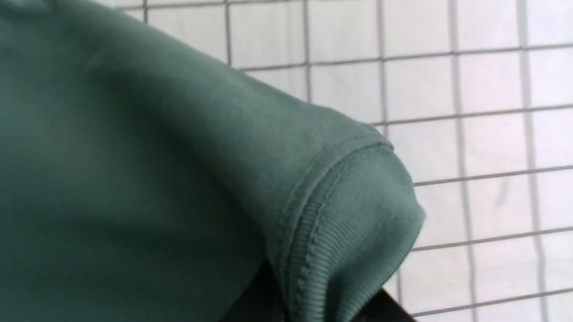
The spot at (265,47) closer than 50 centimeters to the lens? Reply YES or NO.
YES
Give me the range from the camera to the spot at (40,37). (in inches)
7.7 inches
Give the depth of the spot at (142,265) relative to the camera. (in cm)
18.0 centimeters
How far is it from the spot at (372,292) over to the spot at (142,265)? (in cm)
12.5 centimeters
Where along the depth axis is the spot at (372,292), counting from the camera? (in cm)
8.6 centimeters
